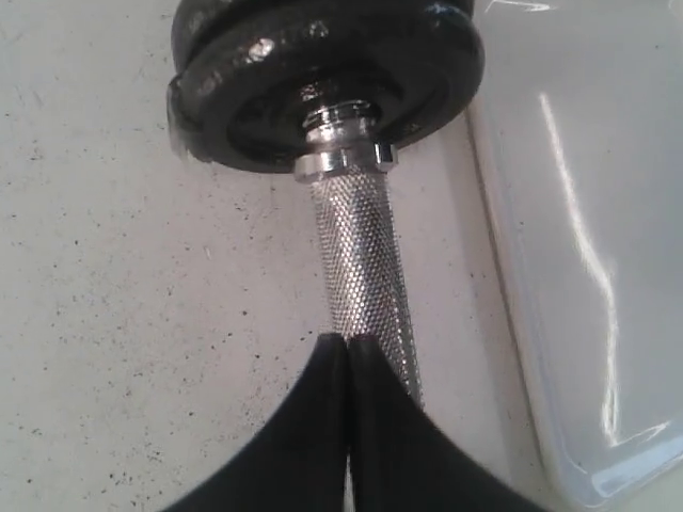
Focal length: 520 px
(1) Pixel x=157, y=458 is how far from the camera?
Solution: 17.2 centimeters
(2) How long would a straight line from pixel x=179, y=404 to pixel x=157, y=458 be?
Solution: 1.7 centimeters
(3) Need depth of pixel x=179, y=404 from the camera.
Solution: 17.6 centimeters
